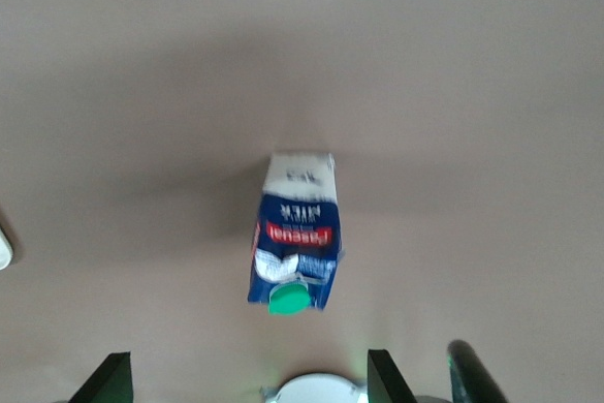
the blue milk carton near 297,227 vertical alignment error from the gripper's centerline, hand camera = up: 2.5 cm
fingertip-to-blue milk carton near 297,227 lateral offset = right: 3.1 cm
TCP lateral offset to the green cap near 290,298 = right: 2.4 cm
